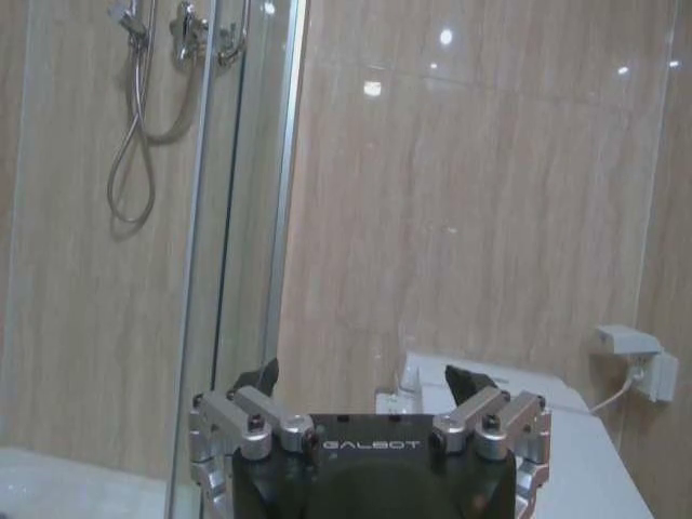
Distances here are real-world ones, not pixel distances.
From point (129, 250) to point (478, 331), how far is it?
40.41 inches

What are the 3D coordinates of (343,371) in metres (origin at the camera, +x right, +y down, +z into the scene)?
(-0.016, 0.234, 1.023)

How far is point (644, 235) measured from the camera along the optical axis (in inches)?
38.84

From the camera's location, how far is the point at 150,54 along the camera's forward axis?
0.988 meters

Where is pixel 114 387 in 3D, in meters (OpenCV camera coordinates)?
(-0.685, 0.270, 1.019)

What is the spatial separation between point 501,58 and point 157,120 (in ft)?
3.287

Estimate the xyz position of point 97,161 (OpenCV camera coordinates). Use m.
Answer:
(-0.727, -0.223, 1.012)

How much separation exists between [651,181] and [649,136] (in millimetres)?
95

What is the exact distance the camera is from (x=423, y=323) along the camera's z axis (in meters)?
1.019

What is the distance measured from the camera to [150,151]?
100.4 centimetres

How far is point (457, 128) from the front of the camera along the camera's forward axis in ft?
3.323

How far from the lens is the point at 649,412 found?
3.054 feet

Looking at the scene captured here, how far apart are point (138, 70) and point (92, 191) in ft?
0.971

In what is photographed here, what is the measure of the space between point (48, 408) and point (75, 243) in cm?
37.2

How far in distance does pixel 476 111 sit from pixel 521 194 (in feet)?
0.725

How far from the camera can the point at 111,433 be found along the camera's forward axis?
1.020 metres

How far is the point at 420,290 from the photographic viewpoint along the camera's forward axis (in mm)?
1019

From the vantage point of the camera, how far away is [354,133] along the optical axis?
3.358 ft
